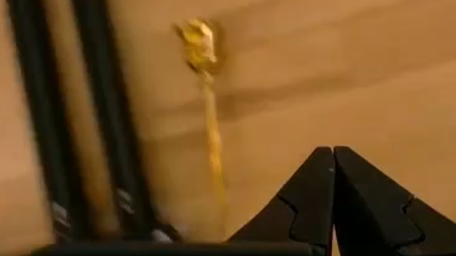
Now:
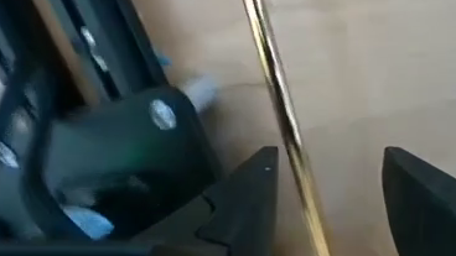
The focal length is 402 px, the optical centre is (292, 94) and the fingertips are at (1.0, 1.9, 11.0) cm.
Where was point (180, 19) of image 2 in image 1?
[176, 189]
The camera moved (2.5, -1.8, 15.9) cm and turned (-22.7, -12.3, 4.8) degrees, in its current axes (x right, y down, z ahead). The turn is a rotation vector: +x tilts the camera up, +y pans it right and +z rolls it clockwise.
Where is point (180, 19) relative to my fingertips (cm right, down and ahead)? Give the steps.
Match in image 1: (176, 189)
Lens distortion: small
Without the rotation = (176, 189) rotated by (22.7, 12.3, -4.8) degrees = (269, 32)
Disparity in x = 269 - 180 = 89 px
Pixels from centre = 269 - 292 = -23 px
Depth = (focal length * move right - pixels from centre * move ahead) / disparity = (402 * 2.5 - (-23) * 15.9) / 89 = (1005 - (-365.7)) / 89 = 1370.7 / 89 = 15.4 cm
Right of the camera = (x - centre x) * depth / focal length = (180 - 292) * 15.4 / 402 = -4.3 cm
Down from the camera = (y - centre y) * depth / focal length = (19 - 94) * 15.4 / 402 = -2.9 cm
Offset = (right, down, depth) - fingertips = (-4.3, -2.9, 15.4) - (1.0, 1.9, 11.0) = (-5.3, -4.8, 4.4) cm
Would the fingertips close on that exact spot? no
